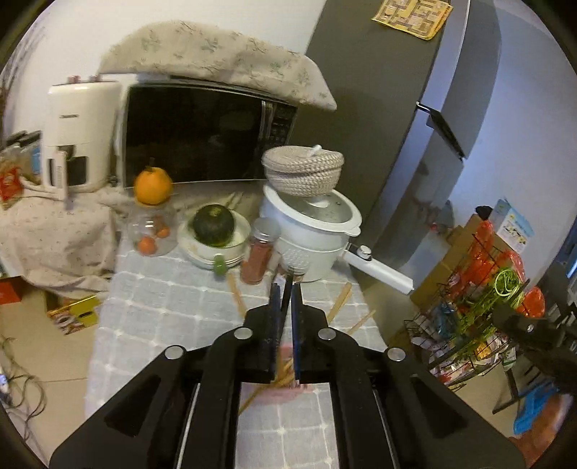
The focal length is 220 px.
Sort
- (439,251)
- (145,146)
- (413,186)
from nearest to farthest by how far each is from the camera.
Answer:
(145,146)
(413,186)
(439,251)

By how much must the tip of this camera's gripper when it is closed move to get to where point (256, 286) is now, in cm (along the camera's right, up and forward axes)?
(-7.2, -8.0, 35.8)

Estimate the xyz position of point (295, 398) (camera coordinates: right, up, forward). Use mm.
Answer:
(12, -279, 308)

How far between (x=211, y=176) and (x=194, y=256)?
22.4 cm

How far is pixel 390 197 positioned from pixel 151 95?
65.7cm

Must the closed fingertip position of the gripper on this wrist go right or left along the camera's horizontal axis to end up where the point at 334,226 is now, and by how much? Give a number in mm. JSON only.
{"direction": "right", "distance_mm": 92}

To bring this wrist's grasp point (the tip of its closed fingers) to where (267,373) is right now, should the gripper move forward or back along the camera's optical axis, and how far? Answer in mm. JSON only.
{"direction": "back", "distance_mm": 69}

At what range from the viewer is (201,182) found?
543mm

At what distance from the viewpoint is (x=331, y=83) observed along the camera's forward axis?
0.655 m

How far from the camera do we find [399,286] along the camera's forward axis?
491 mm

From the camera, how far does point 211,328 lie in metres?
0.372

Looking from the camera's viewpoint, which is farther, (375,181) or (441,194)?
(441,194)

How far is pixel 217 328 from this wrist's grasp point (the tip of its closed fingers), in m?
0.311

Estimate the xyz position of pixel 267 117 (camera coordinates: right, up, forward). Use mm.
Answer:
(-55, 308, 520)

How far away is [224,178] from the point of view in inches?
22.56

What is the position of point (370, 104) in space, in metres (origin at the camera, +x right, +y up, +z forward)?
(0.255, 0.407, 0.566)

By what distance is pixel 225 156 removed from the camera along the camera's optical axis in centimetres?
53.2

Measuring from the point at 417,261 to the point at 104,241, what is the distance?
1837 millimetres

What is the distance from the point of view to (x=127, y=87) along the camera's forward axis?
28.4cm

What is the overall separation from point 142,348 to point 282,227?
14.12 inches

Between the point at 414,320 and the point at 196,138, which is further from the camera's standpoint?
the point at 414,320

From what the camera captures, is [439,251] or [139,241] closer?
[139,241]

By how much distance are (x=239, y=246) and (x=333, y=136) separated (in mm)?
506

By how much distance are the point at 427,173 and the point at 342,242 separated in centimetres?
39.9

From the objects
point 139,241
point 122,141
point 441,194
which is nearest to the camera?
point 122,141

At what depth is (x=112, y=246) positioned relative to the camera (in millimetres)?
453

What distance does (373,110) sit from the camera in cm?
56.5
